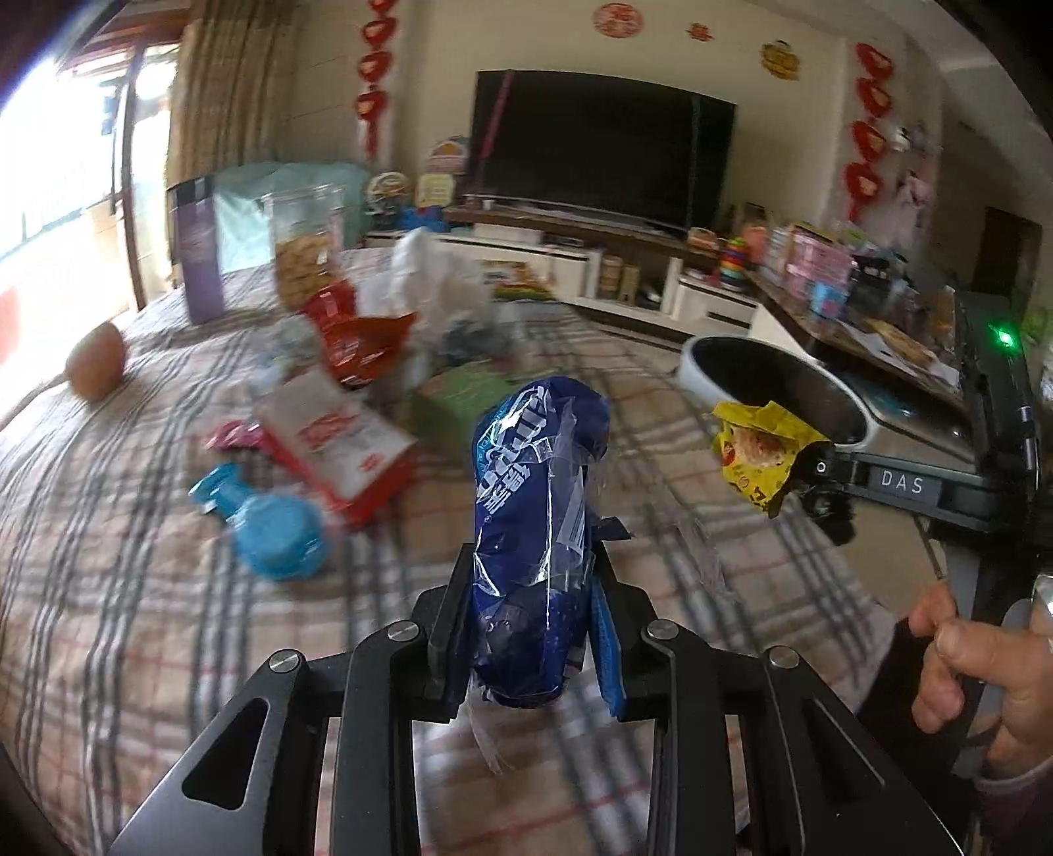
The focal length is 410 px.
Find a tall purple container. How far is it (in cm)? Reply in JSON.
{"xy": [206, 292], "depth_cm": 36.7}
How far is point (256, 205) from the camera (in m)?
1.313
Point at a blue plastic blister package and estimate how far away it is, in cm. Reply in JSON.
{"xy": [539, 444], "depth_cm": 10.6}
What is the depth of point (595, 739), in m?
0.123
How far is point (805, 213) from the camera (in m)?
1.395
